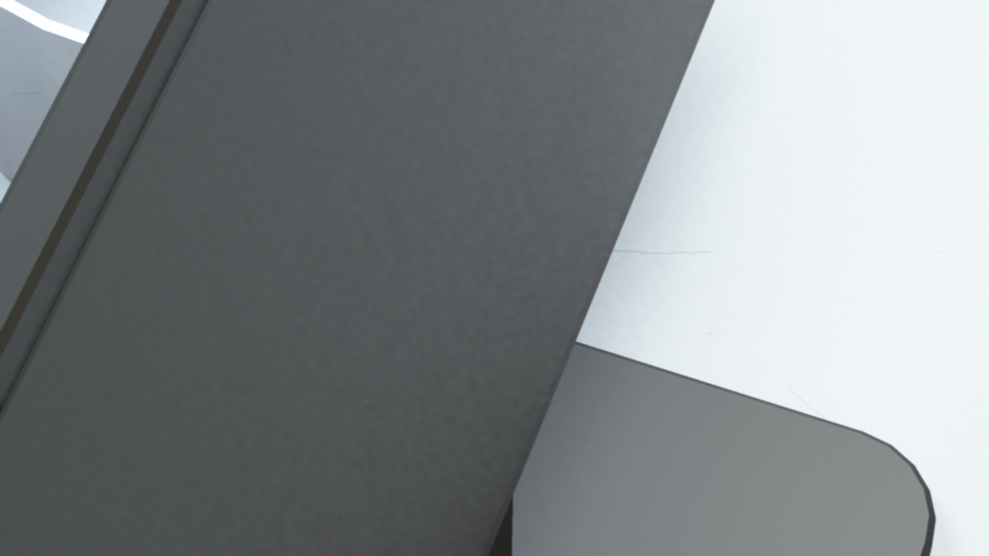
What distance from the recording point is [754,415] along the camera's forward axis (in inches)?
34.44

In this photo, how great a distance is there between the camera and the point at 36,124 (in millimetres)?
878

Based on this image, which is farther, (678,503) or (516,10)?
(678,503)

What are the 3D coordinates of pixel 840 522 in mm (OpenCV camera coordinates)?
(86, 61, 859)

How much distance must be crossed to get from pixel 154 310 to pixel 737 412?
0.474 meters

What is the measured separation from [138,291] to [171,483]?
0.049 m

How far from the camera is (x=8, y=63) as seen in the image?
0.859 metres

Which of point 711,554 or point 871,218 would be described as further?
point 871,218

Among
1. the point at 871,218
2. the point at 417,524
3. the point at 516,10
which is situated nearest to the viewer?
the point at 516,10

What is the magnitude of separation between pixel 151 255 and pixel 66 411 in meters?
0.024

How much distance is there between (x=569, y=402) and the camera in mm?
876

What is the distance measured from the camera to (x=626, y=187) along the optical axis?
0.743 metres

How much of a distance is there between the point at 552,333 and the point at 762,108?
0.245 meters

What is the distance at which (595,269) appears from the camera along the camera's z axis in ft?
2.415

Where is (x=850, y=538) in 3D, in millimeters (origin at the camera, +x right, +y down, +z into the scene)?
(88, 65, 857)

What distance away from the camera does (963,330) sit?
2.952 ft

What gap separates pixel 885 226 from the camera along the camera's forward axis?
91.7 centimetres

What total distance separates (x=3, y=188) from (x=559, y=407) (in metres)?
0.164

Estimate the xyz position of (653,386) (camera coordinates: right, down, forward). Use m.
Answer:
(0.040, 0.028, 0.879)

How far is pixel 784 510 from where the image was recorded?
860 mm

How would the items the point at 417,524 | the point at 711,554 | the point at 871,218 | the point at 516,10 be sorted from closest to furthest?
the point at 516,10 < the point at 417,524 < the point at 711,554 < the point at 871,218
